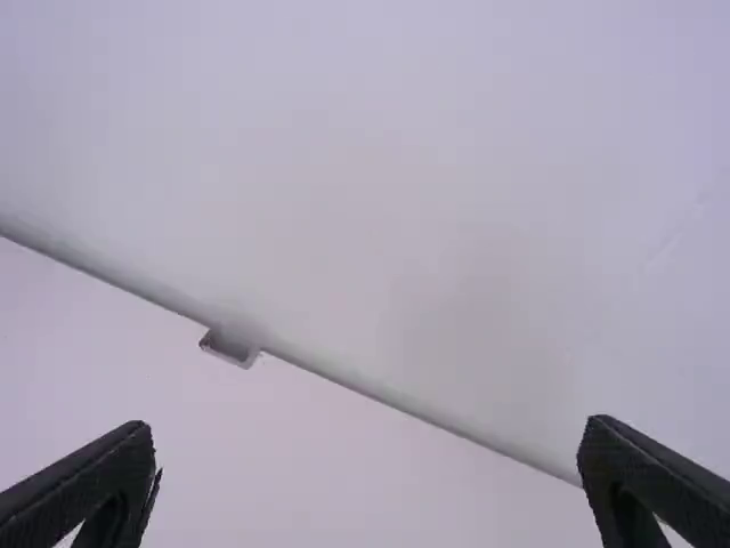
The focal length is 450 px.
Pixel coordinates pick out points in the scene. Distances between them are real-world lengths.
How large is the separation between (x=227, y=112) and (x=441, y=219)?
210mm

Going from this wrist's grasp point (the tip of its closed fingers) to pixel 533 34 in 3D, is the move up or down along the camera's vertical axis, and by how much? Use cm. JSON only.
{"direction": "up", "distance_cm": 19.9}

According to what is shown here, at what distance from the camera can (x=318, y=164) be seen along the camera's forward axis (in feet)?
1.292

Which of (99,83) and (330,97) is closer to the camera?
(330,97)

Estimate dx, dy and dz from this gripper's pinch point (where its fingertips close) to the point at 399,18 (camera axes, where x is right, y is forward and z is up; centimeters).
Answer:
(2.3, 21.8, 21.8)

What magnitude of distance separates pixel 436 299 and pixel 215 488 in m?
0.270

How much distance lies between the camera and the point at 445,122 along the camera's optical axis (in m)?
0.343

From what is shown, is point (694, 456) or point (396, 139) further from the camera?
point (694, 456)

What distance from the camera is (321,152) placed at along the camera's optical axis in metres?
0.387

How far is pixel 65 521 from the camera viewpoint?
6.8 cm

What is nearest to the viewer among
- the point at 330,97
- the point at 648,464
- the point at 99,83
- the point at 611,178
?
the point at 648,464

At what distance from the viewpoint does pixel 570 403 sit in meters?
0.464

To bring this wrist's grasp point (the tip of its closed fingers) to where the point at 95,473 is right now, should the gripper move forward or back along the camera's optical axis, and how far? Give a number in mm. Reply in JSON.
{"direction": "back", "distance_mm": 20}

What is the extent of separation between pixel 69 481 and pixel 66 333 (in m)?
0.489

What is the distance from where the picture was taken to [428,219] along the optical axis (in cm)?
39.3

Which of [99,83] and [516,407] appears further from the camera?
[516,407]

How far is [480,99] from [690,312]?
0.822ft

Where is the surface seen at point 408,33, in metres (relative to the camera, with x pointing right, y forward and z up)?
(0.030, 0.316, 0.175)

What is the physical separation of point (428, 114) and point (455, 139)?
29mm

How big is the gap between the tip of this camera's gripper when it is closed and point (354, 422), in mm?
418

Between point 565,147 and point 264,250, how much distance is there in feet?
0.976

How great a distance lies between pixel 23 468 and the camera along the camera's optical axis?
374mm

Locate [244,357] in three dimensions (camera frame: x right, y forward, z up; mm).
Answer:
(-142, 522, -92)

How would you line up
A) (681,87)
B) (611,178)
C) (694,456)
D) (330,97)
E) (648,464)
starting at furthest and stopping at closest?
(694,456) → (330,97) → (611,178) → (681,87) → (648,464)

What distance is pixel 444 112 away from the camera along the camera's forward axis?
339 millimetres

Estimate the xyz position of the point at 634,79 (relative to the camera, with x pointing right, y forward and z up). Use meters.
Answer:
(0.179, 0.295, 0.133)

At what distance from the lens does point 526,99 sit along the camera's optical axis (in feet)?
1.047
